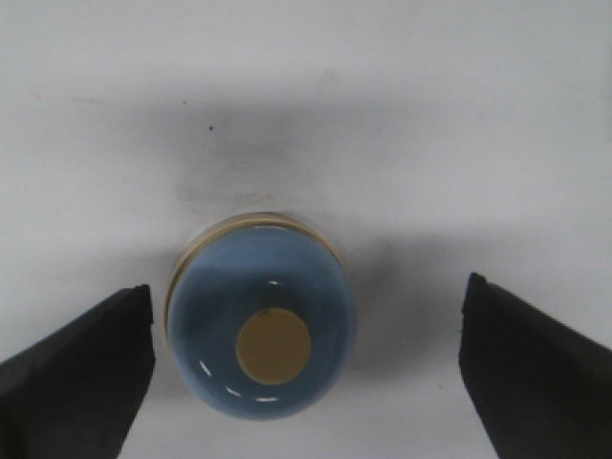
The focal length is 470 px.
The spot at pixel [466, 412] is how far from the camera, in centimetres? 18.3 cm.
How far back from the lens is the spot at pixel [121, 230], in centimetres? 15.7 cm.
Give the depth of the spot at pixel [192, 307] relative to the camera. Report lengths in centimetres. 13.1 cm.
